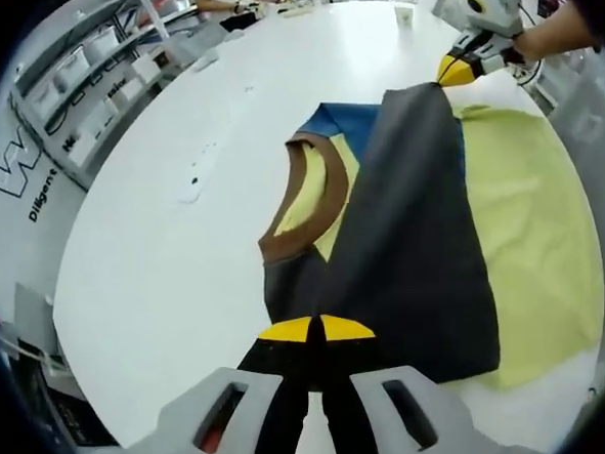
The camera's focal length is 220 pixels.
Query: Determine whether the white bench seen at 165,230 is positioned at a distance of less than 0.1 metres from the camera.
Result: No.
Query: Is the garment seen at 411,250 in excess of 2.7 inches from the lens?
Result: Yes.
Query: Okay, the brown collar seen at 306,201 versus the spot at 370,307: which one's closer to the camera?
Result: The spot at 370,307.
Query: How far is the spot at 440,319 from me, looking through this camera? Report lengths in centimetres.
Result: 11.3 centimetres.
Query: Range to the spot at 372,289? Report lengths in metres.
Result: 0.132 metres.
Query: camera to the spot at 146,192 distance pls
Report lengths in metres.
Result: 0.290 metres.
